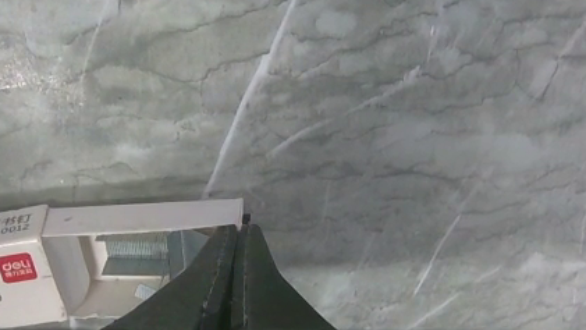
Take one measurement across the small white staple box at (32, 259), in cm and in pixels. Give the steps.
True span: about 3.1 cm
Edges: (28, 208), (39, 323)
Span in pixels = sqrt((39 - 28)^2 + (323 - 208)^2) = 116 px
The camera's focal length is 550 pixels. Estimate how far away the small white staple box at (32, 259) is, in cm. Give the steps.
Distance from the camera = focal length * true span / span in pixels = 550 * 3.1 / 116 = 14.7 cm
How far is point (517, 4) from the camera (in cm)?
14.1
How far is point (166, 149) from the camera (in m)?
0.15
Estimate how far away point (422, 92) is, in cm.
14.9
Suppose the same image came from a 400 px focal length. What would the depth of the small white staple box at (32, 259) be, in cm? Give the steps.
Distance from the camera = focal length * true span / span in pixels = 400 * 3.1 / 116 = 10.7 cm
